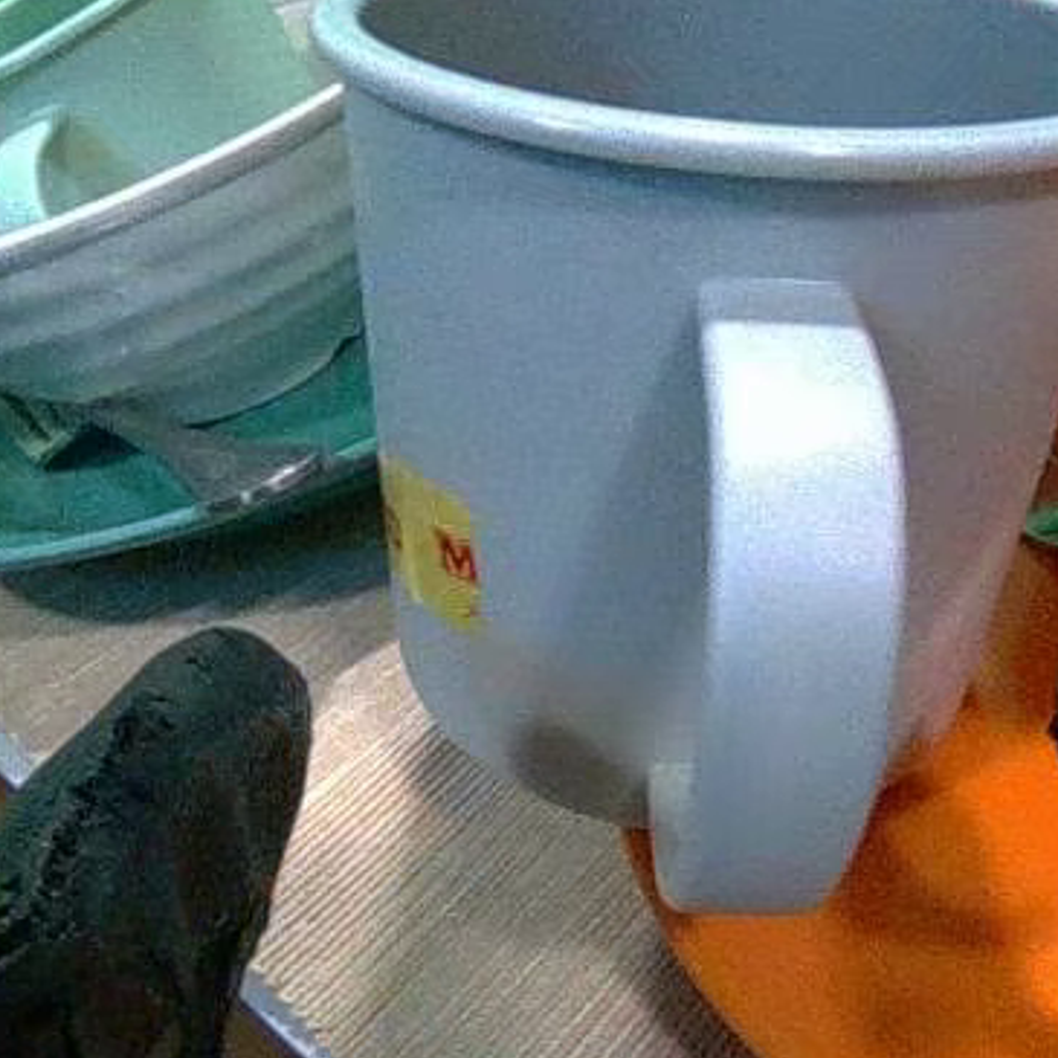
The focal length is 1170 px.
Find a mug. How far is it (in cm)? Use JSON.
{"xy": [740, 227], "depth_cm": 9.2}
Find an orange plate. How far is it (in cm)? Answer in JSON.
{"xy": [934, 1010], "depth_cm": 12.2}
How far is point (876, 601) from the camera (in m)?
0.08
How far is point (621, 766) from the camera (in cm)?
12.9
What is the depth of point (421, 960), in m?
0.15
